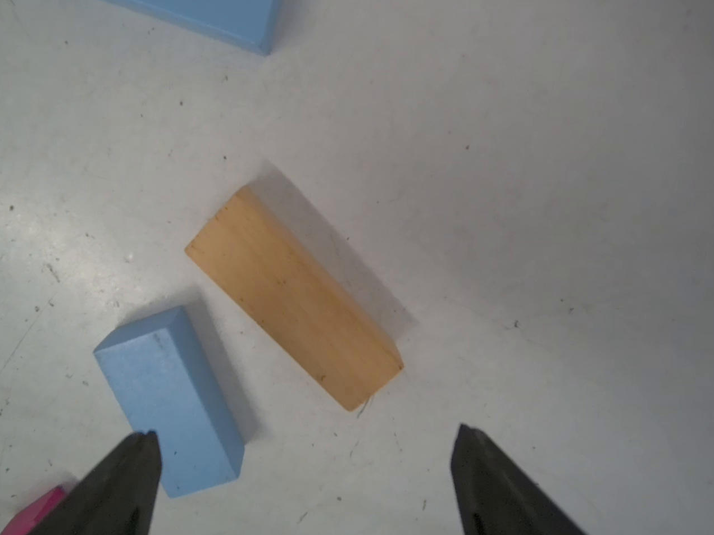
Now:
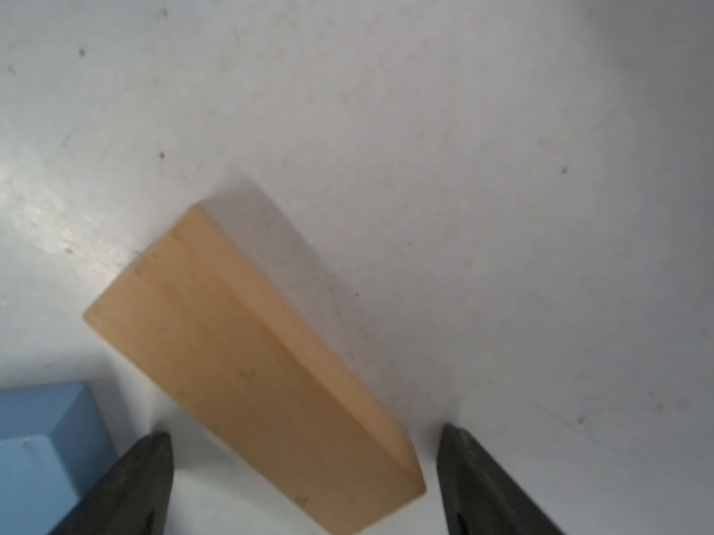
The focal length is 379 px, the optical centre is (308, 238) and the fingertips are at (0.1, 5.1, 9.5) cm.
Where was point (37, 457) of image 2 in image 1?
[163, 345]
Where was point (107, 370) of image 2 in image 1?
[198, 298]
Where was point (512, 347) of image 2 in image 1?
[455, 270]
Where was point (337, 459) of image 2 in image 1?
[341, 339]
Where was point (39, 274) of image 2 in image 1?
[150, 238]
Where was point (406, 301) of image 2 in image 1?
[380, 241]
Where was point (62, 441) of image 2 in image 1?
[173, 336]
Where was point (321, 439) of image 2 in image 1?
[329, 325]
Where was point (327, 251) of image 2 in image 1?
[325, 210]
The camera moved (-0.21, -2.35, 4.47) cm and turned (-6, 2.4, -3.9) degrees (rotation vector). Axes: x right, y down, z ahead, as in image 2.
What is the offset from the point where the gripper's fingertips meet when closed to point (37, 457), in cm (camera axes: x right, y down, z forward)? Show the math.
Match in image 1: (163, 345)
Lens distortion: small
With the camera's turn undone = (163, 345) rotated by (6, -2.4, 3.9) degrees = (142, 294)
Parallax in y = 294 − 457 = -163 px
Pixels from centre = 294 − 238 = 56 px
Depth = (focal length × move down − pixels from centre × move ahead) / parallax = (379 × (-2.35) − 56 × 4.47) / (-163) = (-890.65 − 250.32) / (-163) = -1140.97 / (-163) = 7.0 cm
Right of the camera ≈ -5.0 cm
Down from the camera ≈ 3.8 cm
Offset = (right, down, depth) − fingertips = (-5.0, 3.8, 7.0) − (0.1, 5.1, 9.5) = (-5.1, -1.3, -2.5) cm
Would the fingertips close on that exact spot? no
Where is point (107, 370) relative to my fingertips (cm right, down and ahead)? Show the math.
Match in image 1: (198, 298)
Lens distortion: small
With the camera's turn undone = (198, 298) rotated by (6, -2.4, 3.9) degrees = (179, 250)
Parallax in y = 250 − 370 = -120 px
Pixels from centre = 250 − 238 = 12 px
Depth = (focal length × move down − pixels from centre × move ahead) / parallax = (379 × (-2.35) − 12 × 4.47) / (-120) = (-890.65 − 53.64) / (-120) = -944.29 / (-120) = 7.9 cm
Right of the camera = (x − centre x) × depth / focal length = (107 − 308) × 7.9 / 379 = -4.2 cm
Down from the camera = (y − centre y) × depth / focal length = (370 − 238) × 7.9 / 379 = 2.8 cm
Offset = (right, down, depth) − fingertips = (-4.2, 2.8, 7.9) − (0.1, 5.1, 9.5) = (-4.3, -2.3, -1.6) cm
Would the fingertips close on that exact spot? no
